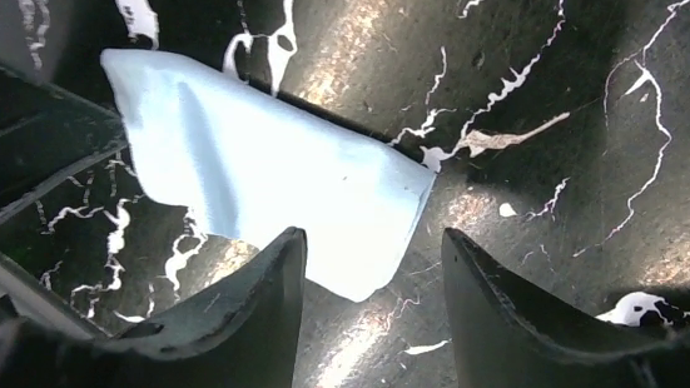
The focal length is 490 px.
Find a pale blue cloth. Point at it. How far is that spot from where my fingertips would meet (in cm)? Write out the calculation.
Where the fingertips would meet: pixel (373, 232), depth: about 14.9 cm
Pale blue cloth: pixel (258, 168), depth: about 19.3 cm
Ahead = object depth - fingertip depth = 19.3 - 14.9 = 4.4 cm
Right of the fingertips: about -4.6 cm
Down from the fingertips: about -1.9 cm
Straight-line distance = sqrt(ahead^2 + right^2 + down^2) = sqrt(4.4^2 + (-4.6)^2 + (-1.9)^2) = 6.6 cm
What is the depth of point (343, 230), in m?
0.192
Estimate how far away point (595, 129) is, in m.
0.152
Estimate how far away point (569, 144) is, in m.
0.156
